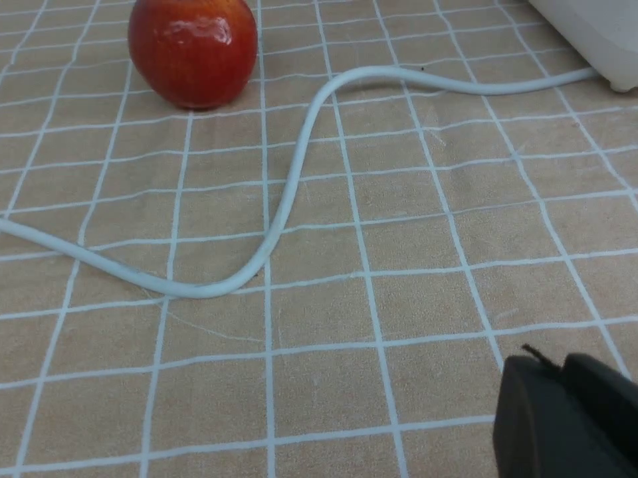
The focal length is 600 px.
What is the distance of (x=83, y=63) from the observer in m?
0.429

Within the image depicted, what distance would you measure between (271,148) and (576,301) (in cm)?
18.7

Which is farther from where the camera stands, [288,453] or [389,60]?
[389,60]

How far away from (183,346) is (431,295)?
0.113 metres

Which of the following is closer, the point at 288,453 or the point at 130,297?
the point at 288,453

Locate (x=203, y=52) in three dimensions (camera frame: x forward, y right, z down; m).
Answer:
(0.351, -0.067, -0.109)

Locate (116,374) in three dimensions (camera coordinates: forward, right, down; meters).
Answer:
(0.242, -0.082, 0.055)

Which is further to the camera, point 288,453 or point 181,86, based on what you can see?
point 181,86

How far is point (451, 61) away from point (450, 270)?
20.8cm

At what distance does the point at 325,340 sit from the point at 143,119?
0.205m

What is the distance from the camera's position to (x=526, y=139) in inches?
14.43

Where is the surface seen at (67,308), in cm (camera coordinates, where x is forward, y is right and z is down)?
(26.6, -11.1, 3.1)

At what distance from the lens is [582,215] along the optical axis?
1.041ft

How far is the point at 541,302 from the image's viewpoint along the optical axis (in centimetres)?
27.3

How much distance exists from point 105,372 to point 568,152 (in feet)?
0.921

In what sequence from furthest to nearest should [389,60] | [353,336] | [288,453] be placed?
[389,60] > [353,336] > [288,453]

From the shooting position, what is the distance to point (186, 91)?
368mm

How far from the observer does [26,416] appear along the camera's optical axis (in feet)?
0.746

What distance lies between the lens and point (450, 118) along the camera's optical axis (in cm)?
38.4

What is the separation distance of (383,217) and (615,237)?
117 mm

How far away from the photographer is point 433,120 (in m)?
0.381

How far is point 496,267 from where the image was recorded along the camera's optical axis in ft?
0.944

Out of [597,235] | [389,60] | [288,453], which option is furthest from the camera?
[389,60]
